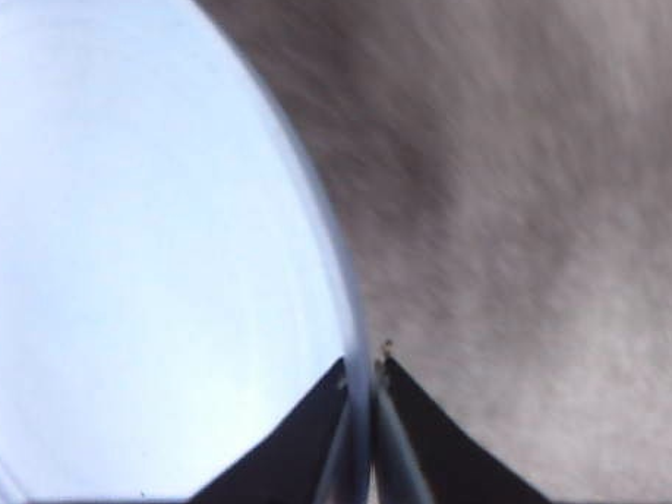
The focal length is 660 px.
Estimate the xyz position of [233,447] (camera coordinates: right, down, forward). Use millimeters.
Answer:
(-26, 50, 172)

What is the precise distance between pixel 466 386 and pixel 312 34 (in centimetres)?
12.2

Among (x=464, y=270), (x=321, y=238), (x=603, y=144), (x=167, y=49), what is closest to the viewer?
(x=321, y=238)

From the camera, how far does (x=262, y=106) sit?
14.0cm

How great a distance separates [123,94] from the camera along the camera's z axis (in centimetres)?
16.2

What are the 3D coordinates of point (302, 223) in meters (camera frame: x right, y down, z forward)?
(-0.008, -0.006, 0.149)

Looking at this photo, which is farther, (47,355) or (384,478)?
(47,355)

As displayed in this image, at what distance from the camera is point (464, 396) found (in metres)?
0.199

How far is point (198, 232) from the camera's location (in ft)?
0.541

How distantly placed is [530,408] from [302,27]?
0.139m

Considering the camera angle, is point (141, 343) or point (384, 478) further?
point (141, 343)

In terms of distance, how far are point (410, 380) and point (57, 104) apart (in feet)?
0.389

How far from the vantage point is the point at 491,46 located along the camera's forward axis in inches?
7.29

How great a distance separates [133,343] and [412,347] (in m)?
0.083

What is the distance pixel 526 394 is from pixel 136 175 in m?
0.123

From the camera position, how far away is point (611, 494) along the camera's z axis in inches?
7.04

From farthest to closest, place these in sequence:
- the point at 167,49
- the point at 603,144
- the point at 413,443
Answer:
the point at 603,144 → the point at 167,49 → the point at 413,443

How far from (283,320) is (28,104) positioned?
90mm

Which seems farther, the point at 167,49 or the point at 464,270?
the point at 464,270

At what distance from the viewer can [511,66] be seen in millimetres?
183

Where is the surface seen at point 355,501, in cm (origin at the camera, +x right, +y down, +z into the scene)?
(0.3, 4.4, 11.7)

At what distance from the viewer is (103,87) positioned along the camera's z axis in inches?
6.48

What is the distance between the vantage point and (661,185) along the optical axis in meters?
0.166
